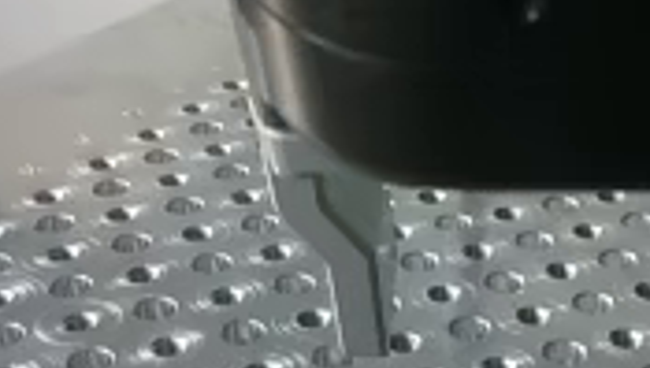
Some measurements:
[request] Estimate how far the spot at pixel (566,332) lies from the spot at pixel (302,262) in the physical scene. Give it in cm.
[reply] 6.1 cm
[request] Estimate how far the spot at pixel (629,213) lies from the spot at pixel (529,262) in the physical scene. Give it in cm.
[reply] 3.5 cm
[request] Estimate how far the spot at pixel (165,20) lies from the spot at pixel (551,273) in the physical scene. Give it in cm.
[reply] 19.3 cm
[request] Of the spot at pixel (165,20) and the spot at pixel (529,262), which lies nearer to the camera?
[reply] The spot at pixel (529,262)
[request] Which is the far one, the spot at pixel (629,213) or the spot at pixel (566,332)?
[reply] The spot at pixel (629,213)
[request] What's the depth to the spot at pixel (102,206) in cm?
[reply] 27.4 cm
